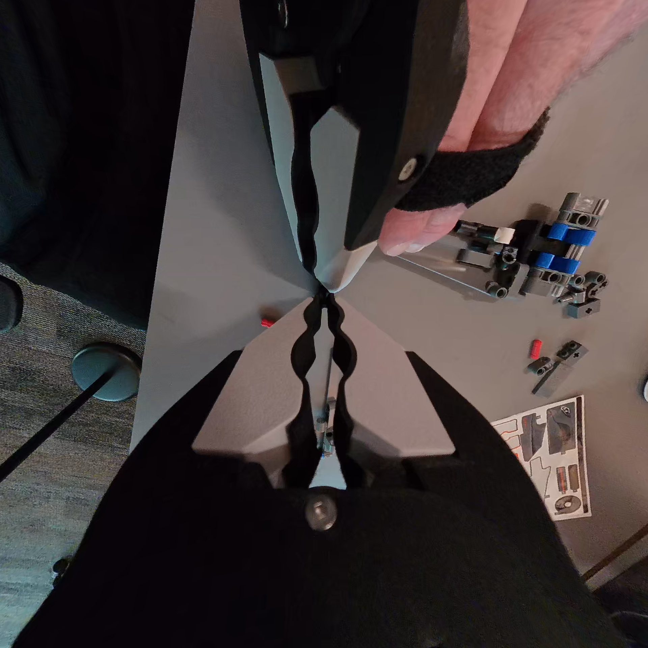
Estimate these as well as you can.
What's the z-distance of the point at (279, 391) from the camera? A rough figure will do. Spell it out.
Answer:
Eight centimetres
From where this photo was taken, how far away is the point at (49, 27)? A rough figure will do. Spell it out.
Answer:
Sixteen centimetres
Give me the range from the camera to the point at (393, 495). A rough figure will do. Spell it out.
Answer:
Five centimetres
Camera-to-point at (242, 130) range? A rough figure will do. Spell it out.
Answer:
Fourteen centimetres
When you look at this photo, can you tell me which of the two, the point at (27, 254) or the point at (130, 158), is positioned farther away from the camera that took it?
Answer:
The point at (27, 254)
Estimate how far from the lens the point at (533, 443) is. A rough figure will do. Spell it out.
Answer:
Twenty-five centimetres
